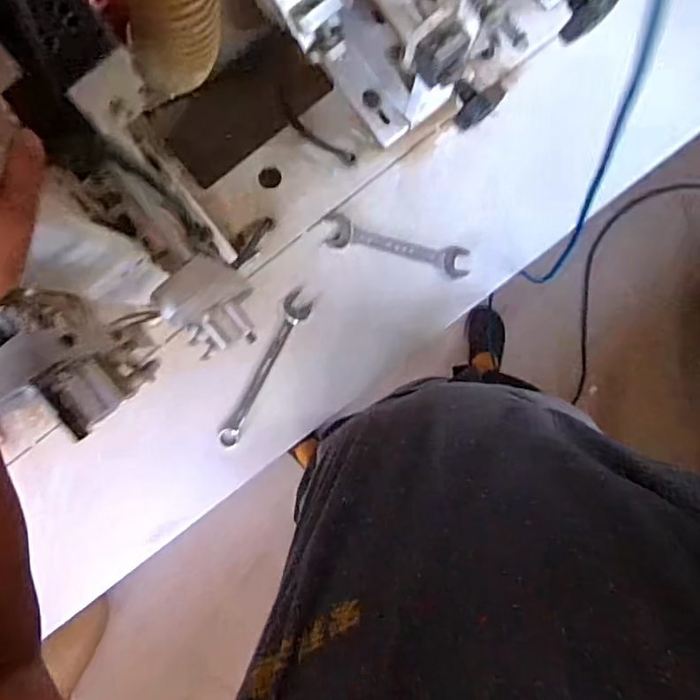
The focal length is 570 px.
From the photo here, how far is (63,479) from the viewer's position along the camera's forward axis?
0.947 meters

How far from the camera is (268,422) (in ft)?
3.108

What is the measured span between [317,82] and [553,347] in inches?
38.05

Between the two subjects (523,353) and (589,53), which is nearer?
(589,53)

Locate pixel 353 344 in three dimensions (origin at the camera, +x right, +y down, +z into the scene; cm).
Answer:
(0.7, -1.0, 94.8)

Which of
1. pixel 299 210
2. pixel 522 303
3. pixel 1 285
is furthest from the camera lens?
pixel 522 303

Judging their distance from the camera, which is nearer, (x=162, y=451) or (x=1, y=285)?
(x=1, y=285)

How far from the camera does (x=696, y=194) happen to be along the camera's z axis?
4.074 ft

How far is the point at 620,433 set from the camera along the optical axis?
58.57 inches

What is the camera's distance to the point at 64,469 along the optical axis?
93.9cm

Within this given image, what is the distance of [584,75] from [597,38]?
5.9 cm

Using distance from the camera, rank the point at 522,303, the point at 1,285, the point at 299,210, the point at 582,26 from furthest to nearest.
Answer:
the point at 522,303, the point at 299,210, the point at 582,26, the point at 1,285

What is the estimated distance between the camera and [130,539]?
39.50 inches

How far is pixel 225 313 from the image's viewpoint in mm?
682

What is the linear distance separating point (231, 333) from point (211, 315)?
0.129ft

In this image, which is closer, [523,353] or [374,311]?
[374,311]

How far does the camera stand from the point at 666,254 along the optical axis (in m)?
1.334

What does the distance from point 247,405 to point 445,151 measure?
1.714ft

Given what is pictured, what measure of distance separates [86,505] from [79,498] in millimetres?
18

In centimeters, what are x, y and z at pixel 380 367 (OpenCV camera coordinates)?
(5.1, 2.9, 95.2)

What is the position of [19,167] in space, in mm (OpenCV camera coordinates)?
(-194, -107, 337)

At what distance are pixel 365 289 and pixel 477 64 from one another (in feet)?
1.293

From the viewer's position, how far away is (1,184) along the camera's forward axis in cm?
32.6
